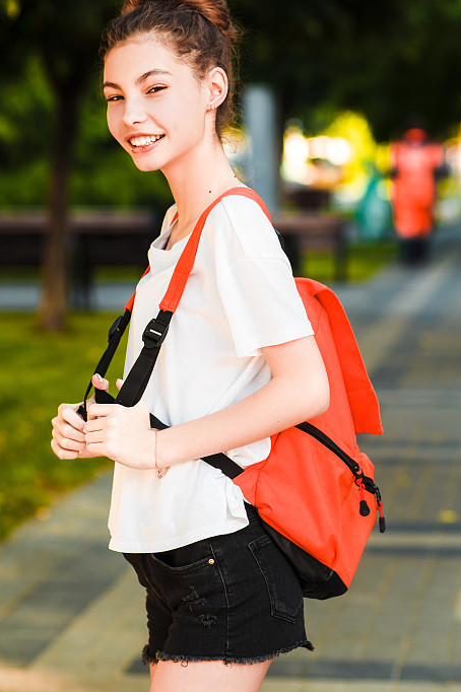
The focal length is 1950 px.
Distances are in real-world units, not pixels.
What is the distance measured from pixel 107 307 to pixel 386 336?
484 cm

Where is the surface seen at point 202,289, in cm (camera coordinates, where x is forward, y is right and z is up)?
(325, -5, 9)

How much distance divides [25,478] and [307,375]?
7772 mm

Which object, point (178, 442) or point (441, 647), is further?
point (441, 647)

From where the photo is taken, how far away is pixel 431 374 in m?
16.4

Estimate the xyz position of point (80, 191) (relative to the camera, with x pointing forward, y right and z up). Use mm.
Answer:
(37242, -2865, 2962)

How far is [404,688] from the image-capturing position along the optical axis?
639cm

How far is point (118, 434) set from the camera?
313cm

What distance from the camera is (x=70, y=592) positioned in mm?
8064

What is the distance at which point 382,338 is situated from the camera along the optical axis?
19590mm

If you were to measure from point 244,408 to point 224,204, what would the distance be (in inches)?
13.5

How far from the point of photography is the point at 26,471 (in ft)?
36.1

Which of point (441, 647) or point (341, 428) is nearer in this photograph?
point (341, 428)

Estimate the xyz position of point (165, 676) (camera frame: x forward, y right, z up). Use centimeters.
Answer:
(329, -11, -56)

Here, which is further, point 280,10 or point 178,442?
point 280,10

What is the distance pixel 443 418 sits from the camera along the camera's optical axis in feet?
44.4

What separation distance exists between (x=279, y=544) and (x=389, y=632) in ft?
13.3

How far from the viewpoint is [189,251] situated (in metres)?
3.23

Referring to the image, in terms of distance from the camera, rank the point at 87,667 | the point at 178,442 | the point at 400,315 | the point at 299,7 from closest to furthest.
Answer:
the point at 178,442 < the point at 87,667 < the point at 299,7 < the point at 400,315

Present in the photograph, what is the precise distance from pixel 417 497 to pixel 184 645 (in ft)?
23.3

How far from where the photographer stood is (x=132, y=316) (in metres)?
3.55

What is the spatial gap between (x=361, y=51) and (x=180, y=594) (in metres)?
21.6

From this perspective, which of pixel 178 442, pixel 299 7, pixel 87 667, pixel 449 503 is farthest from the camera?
pixel 299 7
